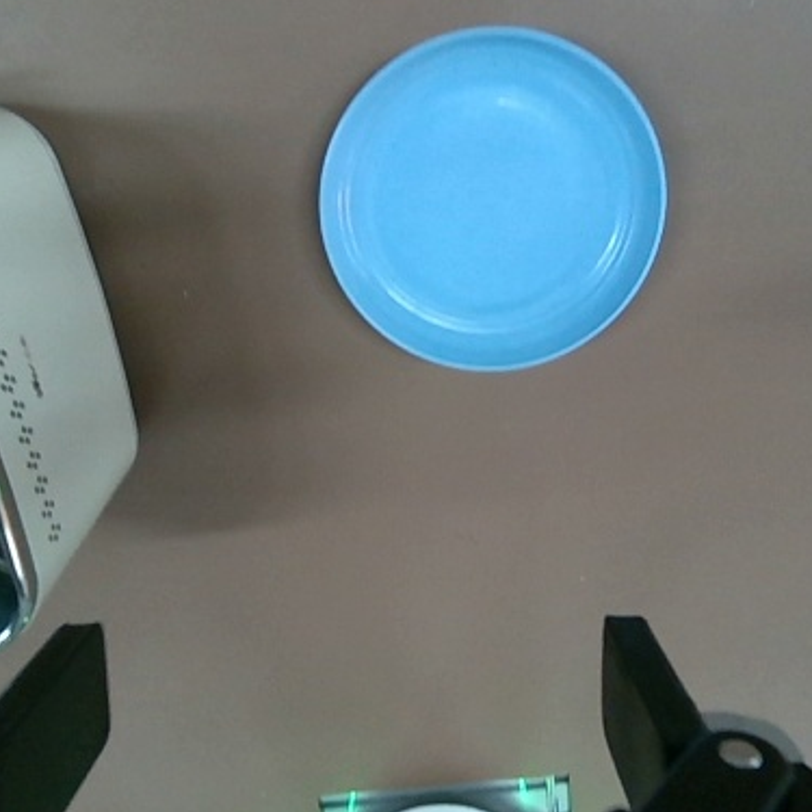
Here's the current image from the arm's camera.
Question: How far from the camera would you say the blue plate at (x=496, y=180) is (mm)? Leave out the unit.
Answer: 493

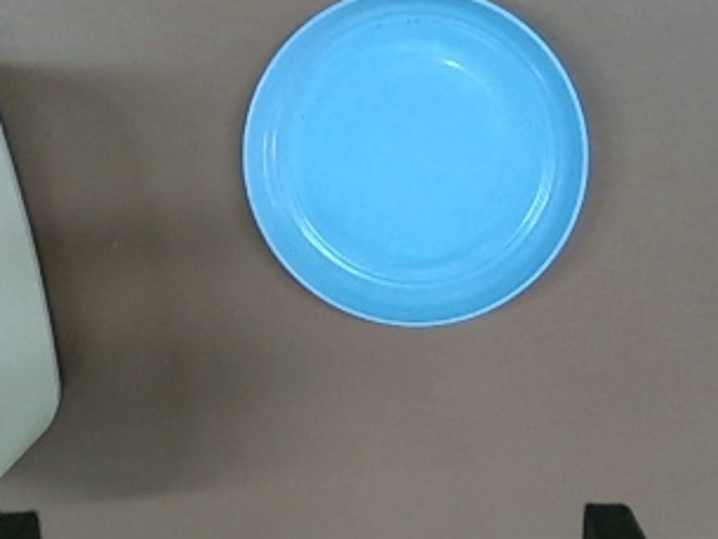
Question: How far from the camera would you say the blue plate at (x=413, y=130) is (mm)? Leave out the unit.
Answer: 540

